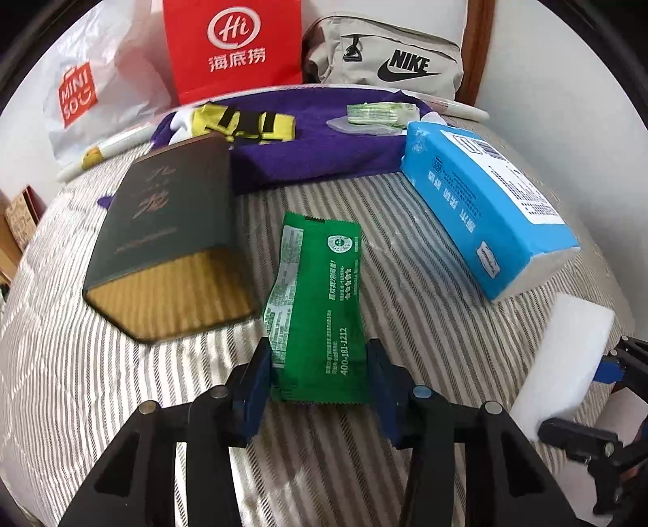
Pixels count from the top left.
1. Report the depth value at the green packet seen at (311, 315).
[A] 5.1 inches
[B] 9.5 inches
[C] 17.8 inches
A
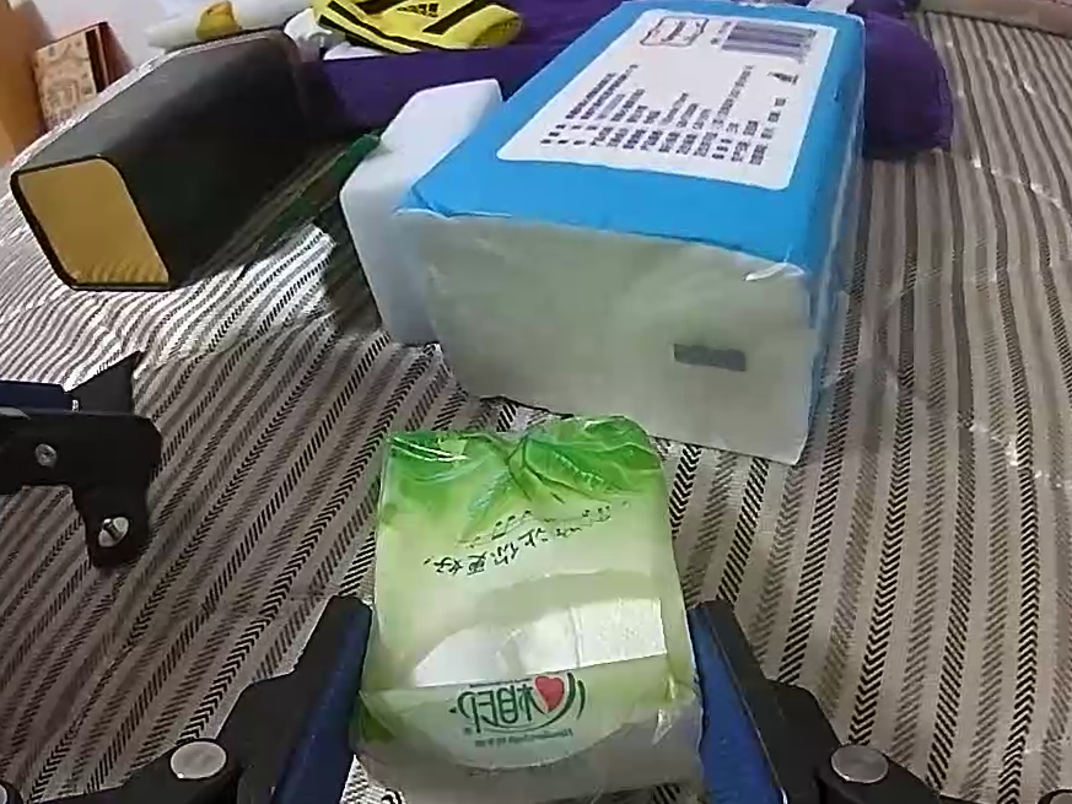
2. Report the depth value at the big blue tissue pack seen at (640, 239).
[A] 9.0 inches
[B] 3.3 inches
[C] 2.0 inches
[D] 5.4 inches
D
